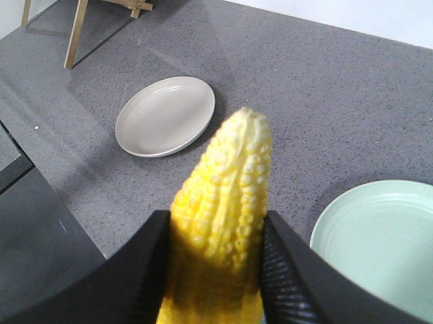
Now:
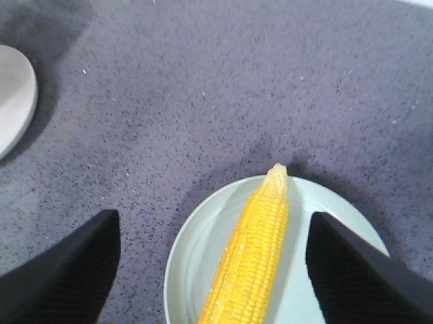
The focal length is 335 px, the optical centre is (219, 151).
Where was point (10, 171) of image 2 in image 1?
[187, 158]
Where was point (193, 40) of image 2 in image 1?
[335, 85]
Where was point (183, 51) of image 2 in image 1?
[327, 92]
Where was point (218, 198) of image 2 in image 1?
[354, 195]
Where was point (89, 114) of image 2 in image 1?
hidden
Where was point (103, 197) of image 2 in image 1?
hidden
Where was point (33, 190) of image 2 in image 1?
hidden
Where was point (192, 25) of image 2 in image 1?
[335, 75]
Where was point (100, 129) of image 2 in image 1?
hidden
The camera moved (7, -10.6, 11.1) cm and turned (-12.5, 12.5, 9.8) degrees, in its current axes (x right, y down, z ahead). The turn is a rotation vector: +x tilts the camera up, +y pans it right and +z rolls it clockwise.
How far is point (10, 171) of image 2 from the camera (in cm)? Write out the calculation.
Same point in image 1: (187, 158)
Lens distortion: small
Corrected for the turn = (187, 158) rotated by (12.5, -12.5, -9.8) degrees = (104, 95)
Shift in x = 104 − 10 = 94 px
Pixels from centre = 104 − 219 = -115 px
Depth = (focal length × move right − pixels from centre × move ahead) / shift = (335 × 7 − (-115) × 11.1) / 94 = (2345 − (-1276.5)) / 94 = 3621.5 / 94 = 38.5 cm
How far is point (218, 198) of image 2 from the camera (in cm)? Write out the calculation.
Same point in image 1: (354, 195)
Lens distortion: small
Corrected for the turn = (354, 195) rotated by (12.5, -12.5, -9.8) degrees = (274, 105)
Shift in y = 105 − 198 = -93 px
Pixels from centre = 105 − 151 = -46 px
Depth = (focal length × move down − pixels from centre × move ahead) / shift = (335 × (-10.6) − (-46) × 11.1) / (-93) = (-3551 − (-510.6)) / (-93) = -3040.4 / (-93) = 32.7 cm
